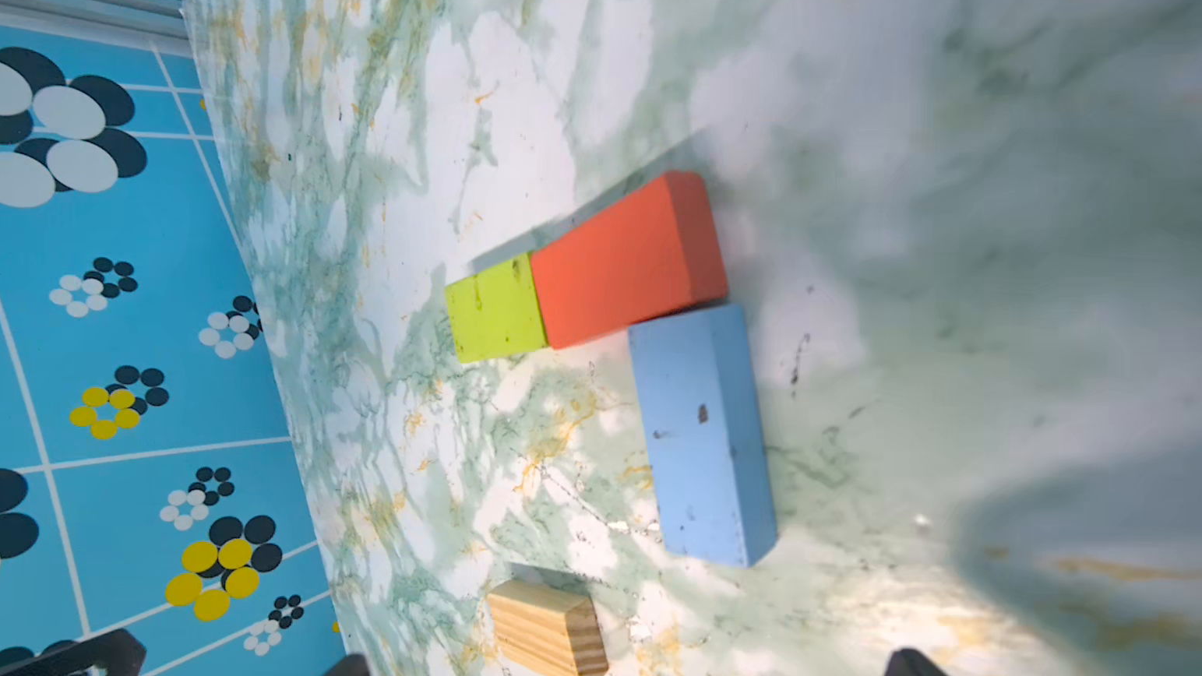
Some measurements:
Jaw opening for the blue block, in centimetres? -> 3.0 centimeters.
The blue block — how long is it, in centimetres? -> 5.8 centimeters.
